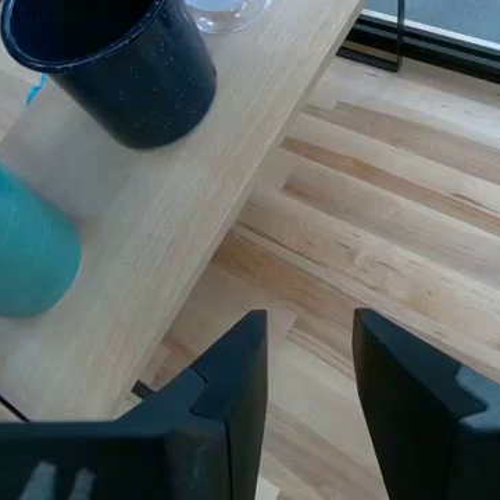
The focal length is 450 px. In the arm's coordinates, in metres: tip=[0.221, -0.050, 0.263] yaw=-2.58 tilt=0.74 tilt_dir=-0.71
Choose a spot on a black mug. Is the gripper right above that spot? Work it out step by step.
Black mug: pixel (118, 70)
Spot straight below the gripper: (377, 385)
Gap right in the picture ≈ -0.106 m
Gap up in the picture ≈ 0.142 m
Picture right, in the arm's axes = (cos(yaw), sin(yaw)) = (cos(-2.58), sin(-2.58)) = (-0.846, -0.533)
Picture up, in the arm's axes = (-sin(yaw), cos(yaw)) = (0.533, -0.846)
Move = gap right × picture right + gap up × picture up = -0.106 × (-0.846, -0.533) + 0.142 × (0.533, -0.846) = (0.165, -0.064) m
Goal = tip + move = (0.221, -0.050) + (0.165, -0.064) = (0.386, -0.114) m
Distance to move = √(0.165² + (-0.064)²) = 0.177 m
Lined up (within 0.02 m)? 0.177 ≥ 0.02, so no
